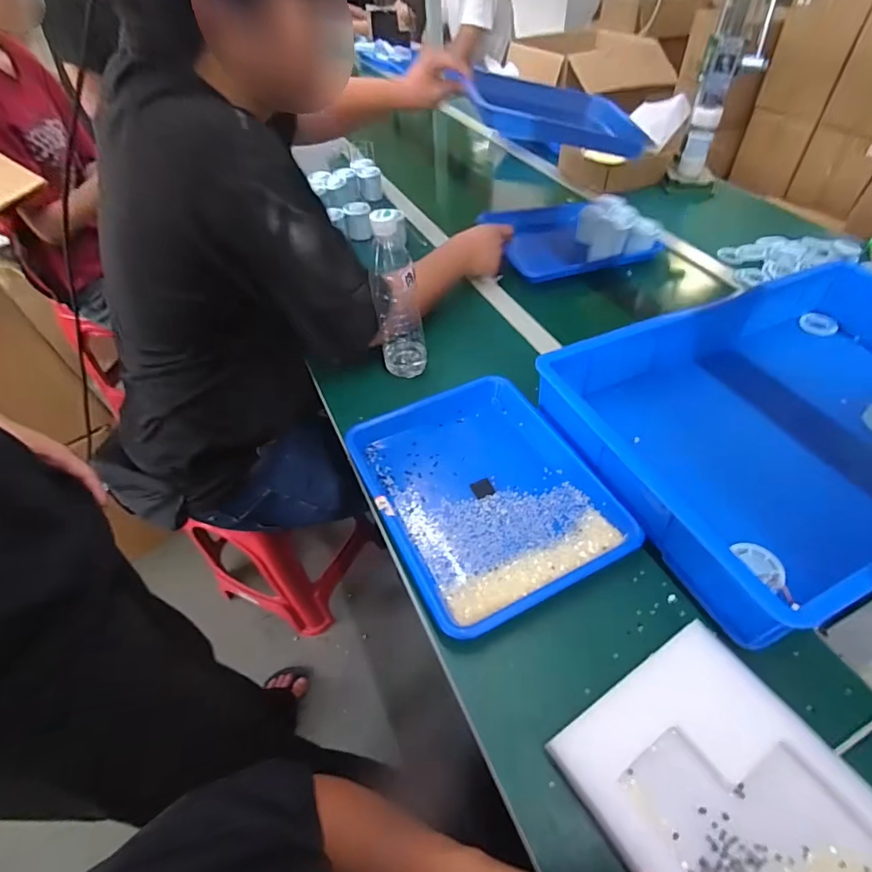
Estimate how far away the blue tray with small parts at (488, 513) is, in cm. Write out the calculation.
Endpoints: (437, 394), (551, 598)
Physical size ≈ 29.0 cm
Apparent size = sqrt((551 - 437)^2 + (598 - 394)^2) = 234 px
Focal length ≈ 460 px
Depth = focal length * physical size / apparent size = 460 * 29.0 / 234 = 57.0 cm
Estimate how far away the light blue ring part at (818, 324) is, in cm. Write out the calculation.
Endpoints: (798, 320), (839, 328)
Physical size ≈ 7.1 cm
Apparent size = sqrt((839 - 798)^2 + (328 - 320)^2) = 42 px
Depth = focal length * physical size / apparent size = 460 * 7.1 / 42 = 77.8 cm
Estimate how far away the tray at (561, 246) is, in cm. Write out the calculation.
Endpoints: (509, 265), (660, 246)
Physical size ≈ 32.3 cm
Apparent size = sqrt((660 - 509)^2 + (265 - 246)^2) = 152 px
Depth = focal length * physical size / apparent size = 460 * 32.3 / 152 = 97.7 cm
